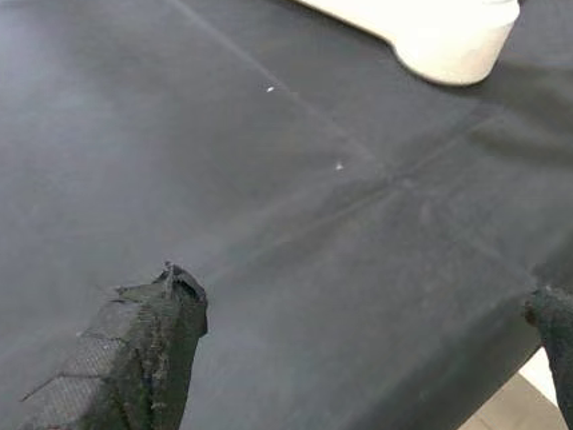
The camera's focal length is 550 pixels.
Estimate how far from the lens point (x=313, y=355) is. (in centimeters) Number only.
18.4
What's the distance from my viewpoint to point (x=12, y=182) (centimeters)? Number only.
22.2
How far away from the viewer does point (x=58, y=148) sit (centimeters)? Number only.
23.6
Of point (x=135, y=346) and point (x=230, y=172), which lies nearer to the camera?
point (x=135, y=346)
Is point (x=370, y=357) less than 10 centimetres from the camera? Answer yes or no.
No
What is the depth value of point (x=48, y=126) (centimeters)? Number only.
24.4
How far does point (x=58, y=148) sit from point (x=12, y=182) (centimeters)? Number only.
2.3
